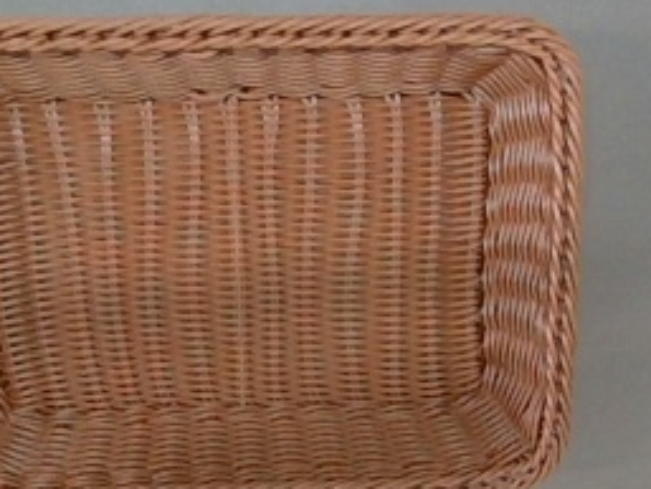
**Where along the depth axis is point (378,442), counting from the camera, in mm? Use a full sentence.**
The camera is separated from point (378,442) by 533 mm.

**From the brown basket at (219,34), how far is point (378,442), in mm? Use a full sentence.**
The Euclidean distance from the brown basket at (219,34) to point (378,442) measures 229 mm.

**what's the real distance point (206,127) to point (254,97)
(Unit: mm) Use a full sentence.**
Between point (206,127) and point (254,97), the distance is 30 mm.

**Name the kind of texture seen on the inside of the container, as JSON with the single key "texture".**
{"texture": "woven"}

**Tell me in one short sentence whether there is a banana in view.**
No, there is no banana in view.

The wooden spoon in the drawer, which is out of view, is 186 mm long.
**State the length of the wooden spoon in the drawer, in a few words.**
186 mm

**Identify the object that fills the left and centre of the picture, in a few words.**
a brown wicker basket

